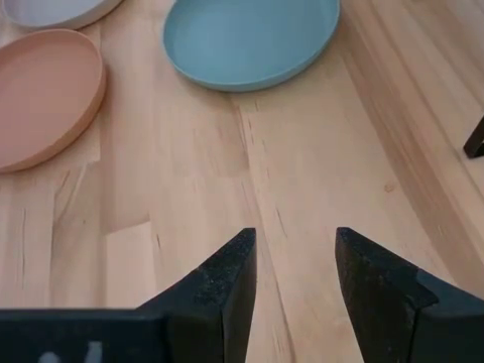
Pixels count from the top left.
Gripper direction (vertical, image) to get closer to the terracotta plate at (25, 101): up.
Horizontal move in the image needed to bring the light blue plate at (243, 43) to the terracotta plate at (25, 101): left.
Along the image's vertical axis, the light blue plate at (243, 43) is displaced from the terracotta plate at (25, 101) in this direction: up.
